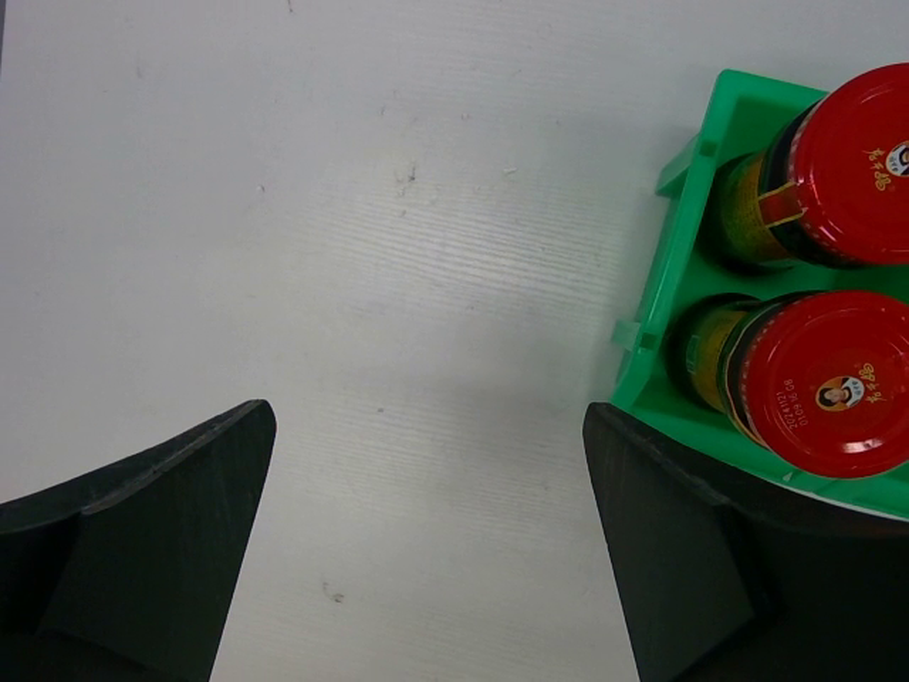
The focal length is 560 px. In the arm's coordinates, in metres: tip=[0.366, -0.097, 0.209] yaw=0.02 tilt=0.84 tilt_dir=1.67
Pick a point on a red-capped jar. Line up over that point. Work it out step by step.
Red-capped jar: pixel (806, 370)
Where the gripper would land: (467, 361)
Gap right in the image ≈ 0.124 m
Gap up in the image ≈ 0.009 m
Image right, in the arm's axes = (cos(yaw), sin(yaw)) = (cos(0.02), sin(0.02)) = (1.000, 0.020)
Image up, in the arm's axes = (-sin(yaw), cos(yaw)) = (-0.020, 1.000)
Move = gap right × image right + gap up × image up = 0.124 × (1.000, 0.020) + 0.009 × (-0.020, 1.000) = (0.124, 0.011) m
Goal = tip + move = (0.366, -0.097) + (0.124, 0.011) = (0.490, -0.086) m
Distance to move = √(0.124² + 0.011²) = 0.124 m
Lined up to begin with (within 0.02 m)? 0.124 ≥ 0.02, so no
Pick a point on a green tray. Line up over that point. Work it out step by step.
Green tray: pixel (749, 107)
Where the gripper would land: (467, 361)
Gap right in the image ≈ 0.129 m
Gap up in the image ≈ 0.120 m
Image right, in the arm's axes = (cos(yaw), sin(yaw)) = (cos(0.02), sin(0.02)) = (1.000, 0.020)
Image up, in the arm's axes = (-sin(yaw), cos(yaw)) = (-0.020, 1.000)
Move = gap right × image right + gap up × image up = 0.129 × (1.000, 0.020) + 0.120 × (-0.020, 1.000) = (0.127, 0.123) m
Goal = tip + move = (0.366, -0.097) + (0.127, 0.123) = (0.493, 0.026) m
Distance to move = √(0.127² + 0.123²) = 0.177 m
Lined up to begin with (within 0.02 m)? 0.177 ≥ 0.02, so no
